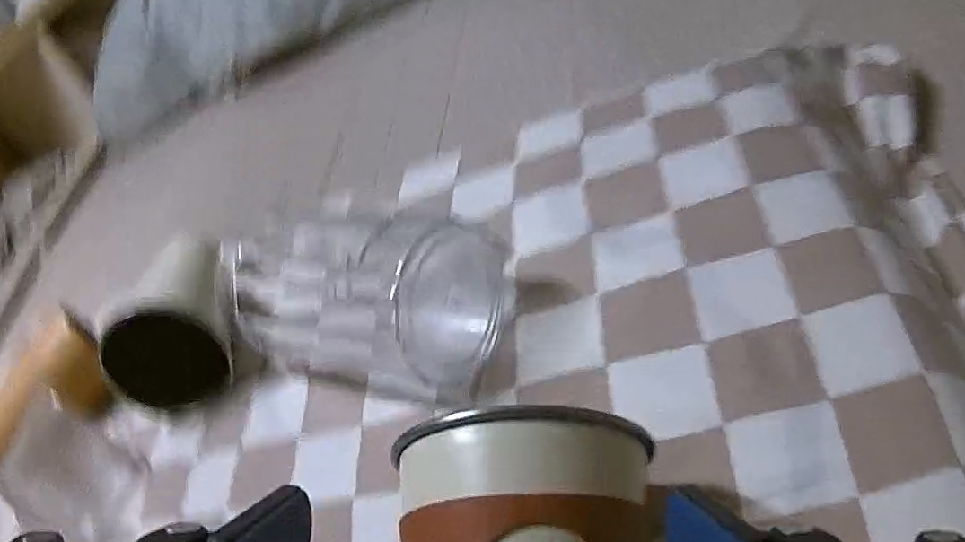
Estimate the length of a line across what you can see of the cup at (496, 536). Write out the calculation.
Physical size: about 6.2 cm
Opposite edges: (400, 539), (649, 533)
Size in the image = sqrt((649 - 400)^2 + (539 - 533)^2) = 249 px
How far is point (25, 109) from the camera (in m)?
1.026
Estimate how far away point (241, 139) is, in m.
0.816
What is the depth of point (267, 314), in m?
0.308
